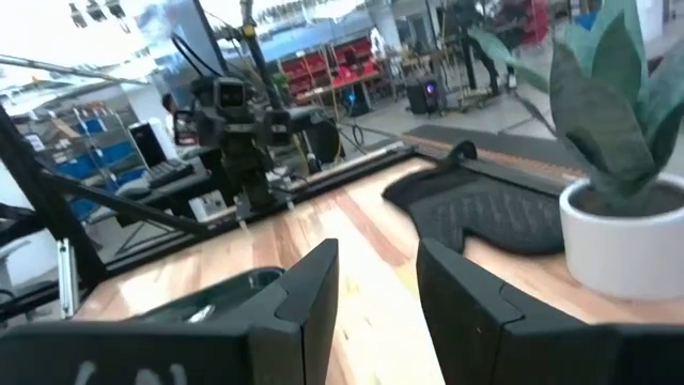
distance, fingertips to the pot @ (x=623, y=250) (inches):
11
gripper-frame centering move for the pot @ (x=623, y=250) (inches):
8 to the right, then 3 down
